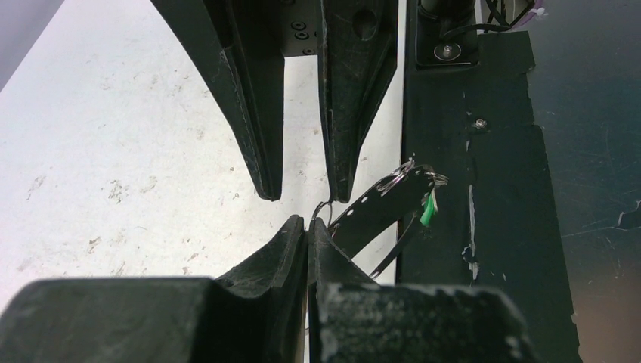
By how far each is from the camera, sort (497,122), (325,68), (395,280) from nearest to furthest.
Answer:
1. (325,68)
2. (395,280)
3. (497,122)

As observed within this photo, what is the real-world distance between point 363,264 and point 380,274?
18 millimetres

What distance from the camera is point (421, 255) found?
11.71 inches

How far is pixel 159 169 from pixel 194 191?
0.068 metres

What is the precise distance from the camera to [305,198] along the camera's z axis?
0.349 meters

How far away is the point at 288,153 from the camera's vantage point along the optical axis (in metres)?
0.380

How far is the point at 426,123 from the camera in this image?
14.01 inches

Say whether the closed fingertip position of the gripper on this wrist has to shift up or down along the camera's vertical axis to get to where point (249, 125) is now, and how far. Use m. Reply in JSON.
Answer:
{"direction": "up", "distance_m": 0.042}

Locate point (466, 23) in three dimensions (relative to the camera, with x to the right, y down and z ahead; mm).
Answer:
(181, -197, 395)

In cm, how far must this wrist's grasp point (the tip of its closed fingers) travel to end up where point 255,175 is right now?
3.2

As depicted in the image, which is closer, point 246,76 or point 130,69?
point 246,76

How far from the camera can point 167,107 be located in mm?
462

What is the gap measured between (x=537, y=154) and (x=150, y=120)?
0.475 m

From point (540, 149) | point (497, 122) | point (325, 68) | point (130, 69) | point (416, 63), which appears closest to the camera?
point (325, 68)

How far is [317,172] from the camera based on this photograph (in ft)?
1.182

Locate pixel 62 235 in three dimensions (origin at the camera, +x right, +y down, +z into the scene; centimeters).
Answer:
(-31.9, 6.2, 40.2)

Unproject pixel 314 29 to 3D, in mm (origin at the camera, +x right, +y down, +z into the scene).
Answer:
(-2, -71, 148)

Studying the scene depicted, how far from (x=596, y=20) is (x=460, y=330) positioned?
493 mm

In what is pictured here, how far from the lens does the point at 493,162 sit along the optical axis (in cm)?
31.9

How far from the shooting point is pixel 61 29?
63.2cm

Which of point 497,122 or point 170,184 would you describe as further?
point 170,184

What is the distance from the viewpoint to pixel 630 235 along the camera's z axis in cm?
26.7

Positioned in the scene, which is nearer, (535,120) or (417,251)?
(417,251)

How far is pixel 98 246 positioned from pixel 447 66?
1.512 feet

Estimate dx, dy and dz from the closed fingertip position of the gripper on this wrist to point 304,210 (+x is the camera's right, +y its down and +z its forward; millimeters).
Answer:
(-10, 9, 194)

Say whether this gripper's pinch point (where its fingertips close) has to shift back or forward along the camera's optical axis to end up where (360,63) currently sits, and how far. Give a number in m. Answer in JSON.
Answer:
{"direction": "back", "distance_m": 0.034}

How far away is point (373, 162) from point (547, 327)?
20.5 centimetres
